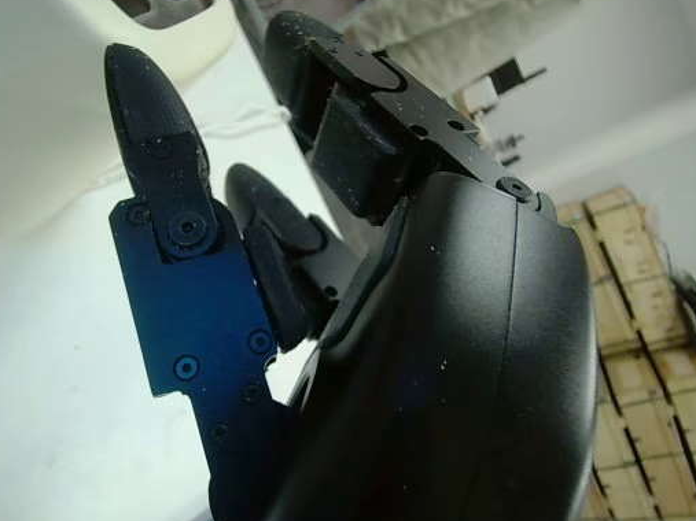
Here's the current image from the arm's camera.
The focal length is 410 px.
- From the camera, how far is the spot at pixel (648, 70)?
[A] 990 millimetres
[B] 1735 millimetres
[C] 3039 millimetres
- C
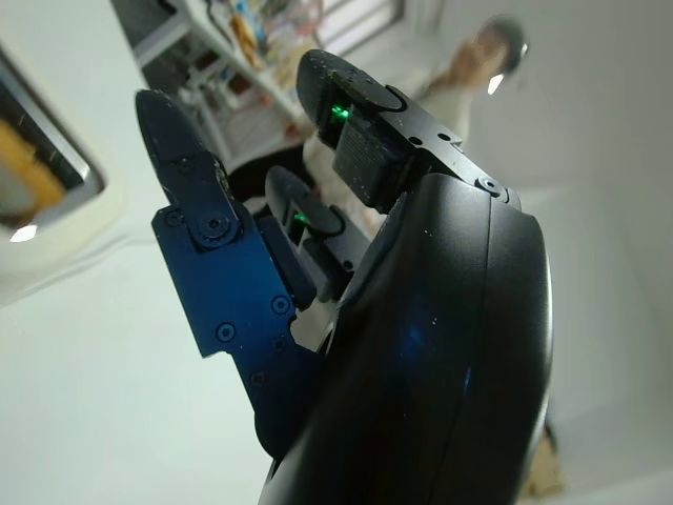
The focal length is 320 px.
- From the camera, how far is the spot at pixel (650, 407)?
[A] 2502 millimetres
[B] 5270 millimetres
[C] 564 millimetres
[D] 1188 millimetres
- A
